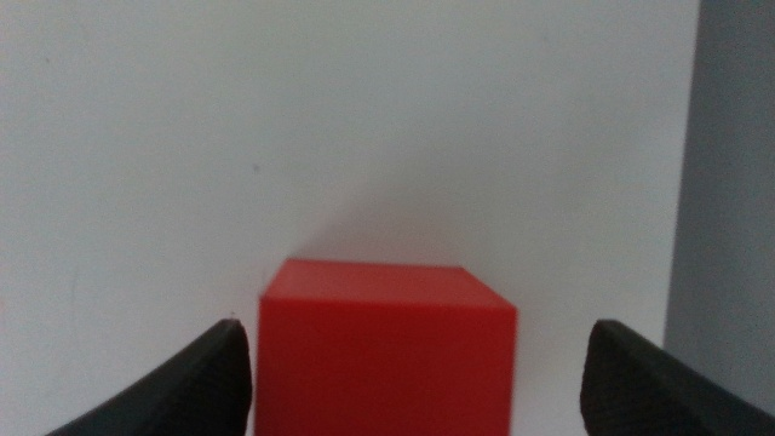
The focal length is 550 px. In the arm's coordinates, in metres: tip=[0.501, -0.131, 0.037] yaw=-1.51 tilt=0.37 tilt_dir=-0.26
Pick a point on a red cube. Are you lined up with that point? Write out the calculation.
Red cube: pixel (388, 357)
Where the gripper would land: (413, 368)
Offset right in the image ≈ -0.006 m
Offset up in the image ≈ 0.004 m
Image right, in the arm's axes = (cos(yaw), sin(yaw)) = (cos(-1.51), sin(-1.51)) = (0.061, -0.998)
Image up, in the arm's axes = (-sin(yaw), cos(yaw)) = (0.998, 0.061)
Move = offset right × image right + offset up × image up = -0.006 × (0.061, -0.998) + 0.004 × (0.998, 0.061) = (0.004, 0.006) m
Target = tip + move = (0.501, -0.131) + (0.004, 0.006) = (0.505, -0.125) m
Distance to move = √(0.004² + 0.006²) = 0.007 m
Lined up (within 0.02 m)? 0.007 < 0.02, so yes
